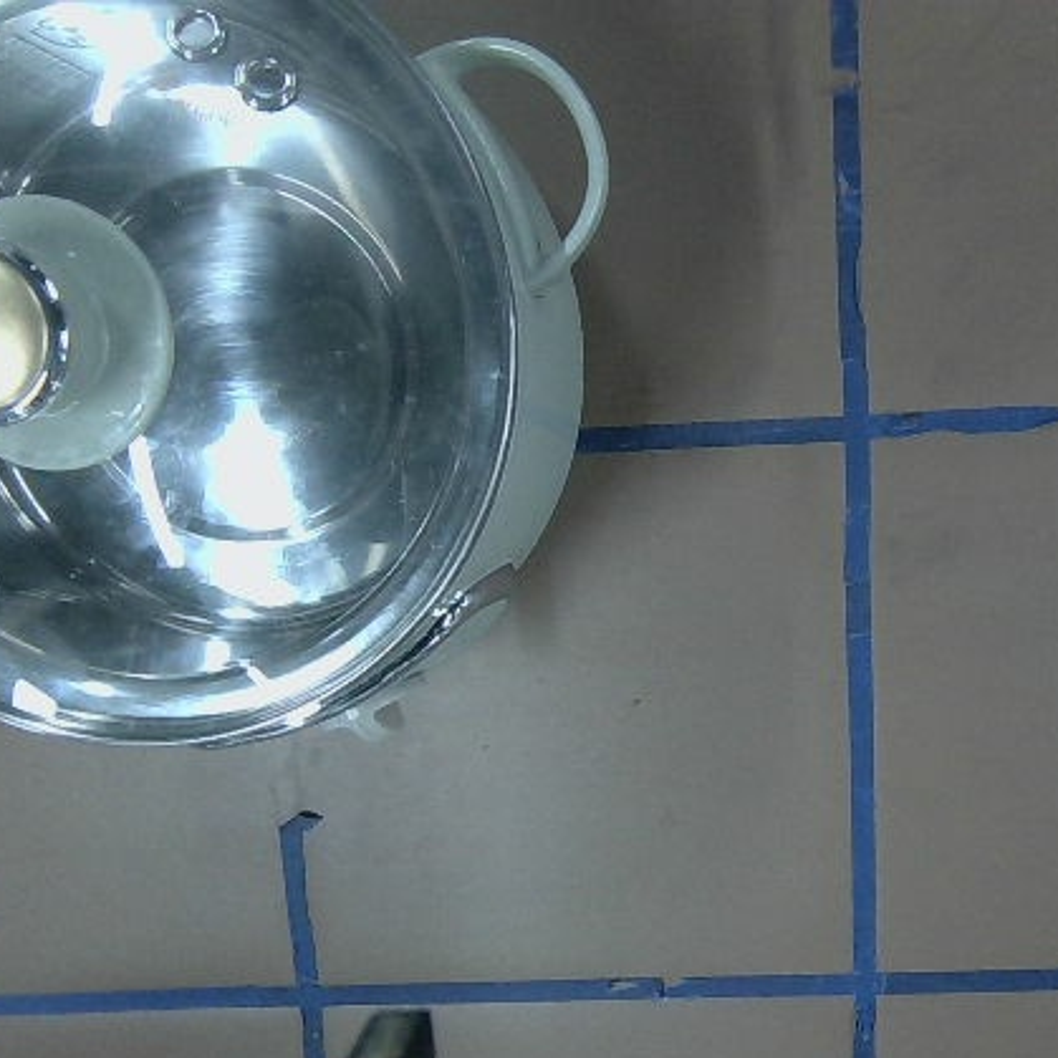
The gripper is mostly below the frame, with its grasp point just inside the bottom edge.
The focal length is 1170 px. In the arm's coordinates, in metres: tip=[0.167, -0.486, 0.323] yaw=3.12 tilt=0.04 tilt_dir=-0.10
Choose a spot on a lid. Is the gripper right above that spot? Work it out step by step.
Lid: pixel (241, 137)
Going straight down, the gripper lands at: (760, 661)
Gap right in the image: about -0.160 m
Gap up in the image: about 0.184 m
Image right, in the arm's axes = (cos(yaw), sin(yaw)) = (cos(3.12), sin(3.12)) = (-1.000, 0.022)
Image up, in the arm's axes = (-sin(yaw), cos(yaw)) = (-0.022, -1.000)
Move = gap right * image right + gap up * image up = -0.160 * (-1.000, 0.022) + 0.184 * (-0.022, -1.000) = (0.156, -0.188) m
Target = tip + move = (0.167, -0.486) + (0.156, -0.188) = (0.323, -0.674) m
Distance to move = sqrt(0.156^2 + (-0.188)^2) = 0.244 m
Lined up (within 0.02 m)? 0.244 >= 0.02, so no
